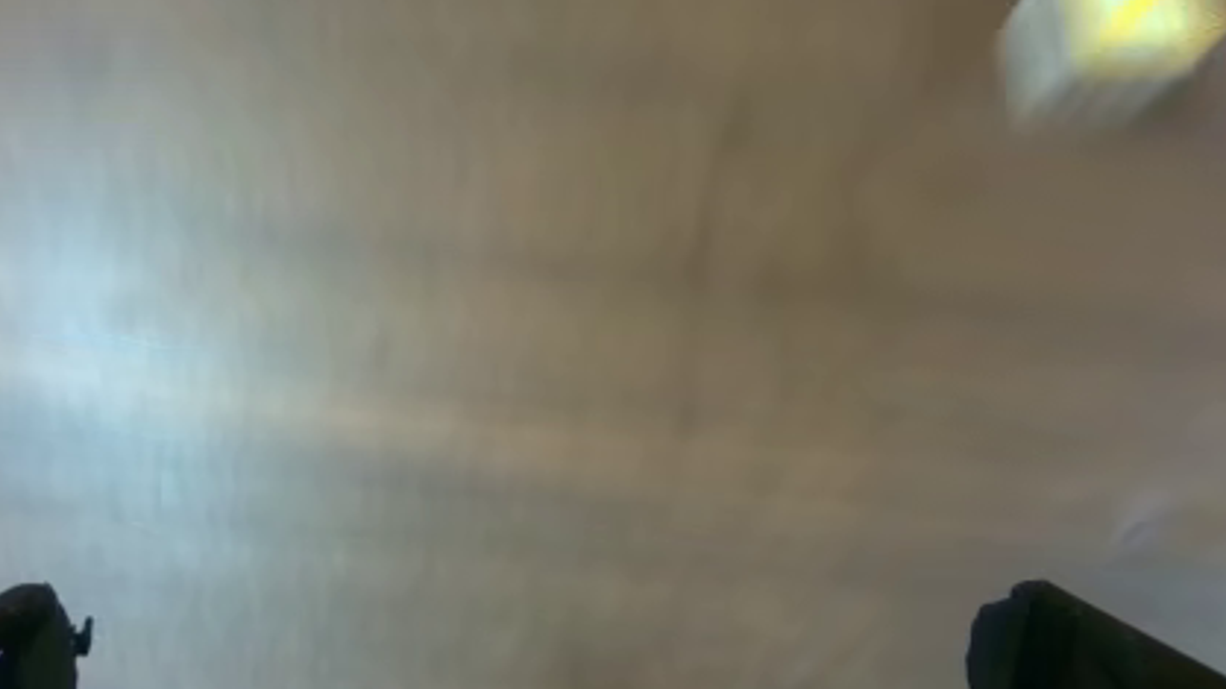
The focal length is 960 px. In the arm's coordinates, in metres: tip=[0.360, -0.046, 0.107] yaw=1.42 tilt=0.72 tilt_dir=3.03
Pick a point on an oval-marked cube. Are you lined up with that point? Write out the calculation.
Oval-marked cube: pixel (1127, 10)
Spot straight below the gripper: (551, 594)
Gap right in the picture ≈ 0.126 m
Gap up in the picture ≈ 0.126 m
Picture right, in the arm's axes = (cos(yaw), sin(yaw)) = (cos(1.42), sin(1.42)) = (0.150, 0.989)
Picture up, in the arm's axes = (-sin(yaw), cos(yaw)) = (-0.989, 0.150)
Move = gap right × picture right + gap up × picture up = 0.126 × (0.150, 0.989) + 0.126 × (-0.989, 0.150) = (-0.106, 0.144) m
Target = tip + move = (0.360, -0.046) + (-0.106, 0.144) = (0.254, 0.098) m
Length of the move = √((-0.106)² + 0.144²) = 0.179 m
Lined up (within 0.02 m)? 0.179 ≥ 0.02, so no
